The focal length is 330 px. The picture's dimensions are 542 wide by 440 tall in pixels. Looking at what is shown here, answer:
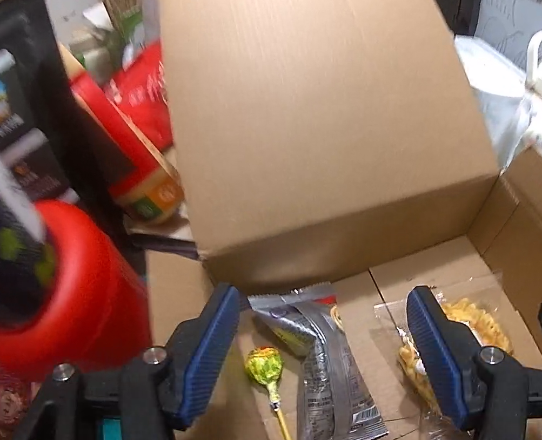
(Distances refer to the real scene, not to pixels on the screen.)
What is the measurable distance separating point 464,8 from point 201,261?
3.010 m

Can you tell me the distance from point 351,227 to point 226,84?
0.126 metres

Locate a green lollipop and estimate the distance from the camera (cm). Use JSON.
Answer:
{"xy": [265, 369], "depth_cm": 21.1}

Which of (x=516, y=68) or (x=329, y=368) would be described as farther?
(x=516, y=68)

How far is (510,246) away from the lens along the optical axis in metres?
0.221

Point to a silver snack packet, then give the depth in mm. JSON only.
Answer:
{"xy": [328, 383], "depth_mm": 181}

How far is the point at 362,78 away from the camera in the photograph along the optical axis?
207 millimetres

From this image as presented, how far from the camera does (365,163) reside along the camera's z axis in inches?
8.09

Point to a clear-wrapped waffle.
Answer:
[472, 323]

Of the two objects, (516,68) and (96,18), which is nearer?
(96,18)

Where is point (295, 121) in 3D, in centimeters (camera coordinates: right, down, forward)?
(1.5, -6.3, 20.4)

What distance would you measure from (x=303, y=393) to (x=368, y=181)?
14.2 centimetres

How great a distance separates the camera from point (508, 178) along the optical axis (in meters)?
0.208

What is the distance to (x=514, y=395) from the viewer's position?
0.052 m

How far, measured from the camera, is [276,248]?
0.693ft

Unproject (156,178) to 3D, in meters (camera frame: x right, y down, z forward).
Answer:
(-0.080, -0.027, 0.221)

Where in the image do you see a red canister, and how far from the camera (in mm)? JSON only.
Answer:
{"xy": [66, 308], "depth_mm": 123}

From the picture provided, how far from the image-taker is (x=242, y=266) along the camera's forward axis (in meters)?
0.215

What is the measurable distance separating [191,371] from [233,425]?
0.280 ft

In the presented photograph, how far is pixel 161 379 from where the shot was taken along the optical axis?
0.243 ft

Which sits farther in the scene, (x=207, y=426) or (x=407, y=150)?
(x=407, y=150)
